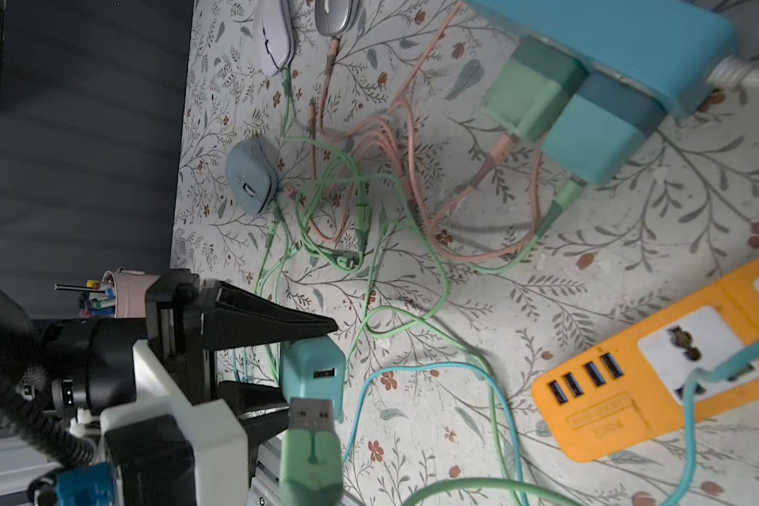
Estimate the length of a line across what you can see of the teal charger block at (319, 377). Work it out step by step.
Real size ≈ 3.5 cm
Endpoints: (280, 375), (344, 379)
Apparent size = √((344 - 280)² + (379 - 375)²) = 64 px
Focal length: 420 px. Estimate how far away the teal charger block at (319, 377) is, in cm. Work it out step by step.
Depth = focal length × real size / apparent size = 420 × 3.5 / 64 = 23.0 cm
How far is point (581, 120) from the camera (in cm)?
24.1
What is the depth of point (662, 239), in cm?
23.3
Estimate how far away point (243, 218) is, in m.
0.578
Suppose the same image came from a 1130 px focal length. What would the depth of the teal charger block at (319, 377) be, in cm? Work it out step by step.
Depth = focal length × real size / apparent size = 1130 × 3.5 / 64 = 61.8 cm
